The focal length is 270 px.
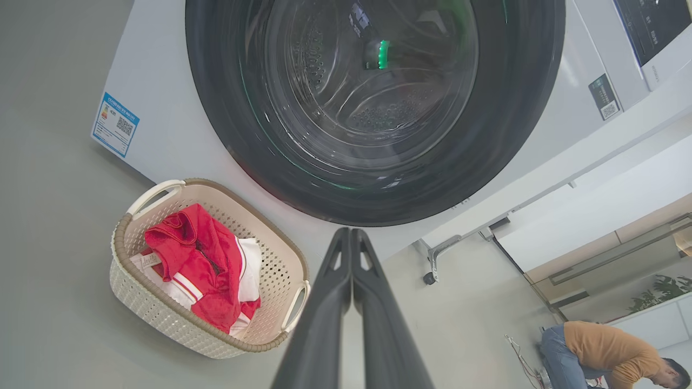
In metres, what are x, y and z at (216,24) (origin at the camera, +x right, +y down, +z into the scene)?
(-0.167, -0.234, 0.328)

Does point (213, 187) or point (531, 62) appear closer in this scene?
point (531, 62)

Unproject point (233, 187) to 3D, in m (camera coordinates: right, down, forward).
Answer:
(-0.213, -0.036, 0.495)

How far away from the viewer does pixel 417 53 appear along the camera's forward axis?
380 mm

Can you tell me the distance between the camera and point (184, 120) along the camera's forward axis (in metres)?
0.431

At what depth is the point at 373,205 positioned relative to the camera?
0.448 metres

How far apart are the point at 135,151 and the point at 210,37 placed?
27.1cm

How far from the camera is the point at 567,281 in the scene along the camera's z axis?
2.891 m

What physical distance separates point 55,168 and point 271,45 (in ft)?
1.272

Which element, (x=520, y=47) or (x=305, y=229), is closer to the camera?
(x=520, y=47)

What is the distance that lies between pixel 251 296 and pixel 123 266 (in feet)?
0.784

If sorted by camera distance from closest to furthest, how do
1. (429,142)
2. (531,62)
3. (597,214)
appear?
(531,62) → (429,142) → (597,214)

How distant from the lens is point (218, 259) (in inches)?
17.52

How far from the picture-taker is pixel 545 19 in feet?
0.836

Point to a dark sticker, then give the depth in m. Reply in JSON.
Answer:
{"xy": [604, 98], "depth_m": 0.350}

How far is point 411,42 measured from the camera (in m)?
0.375

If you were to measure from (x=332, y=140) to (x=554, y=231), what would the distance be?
117.80 inches

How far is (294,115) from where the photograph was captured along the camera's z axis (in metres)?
0.429
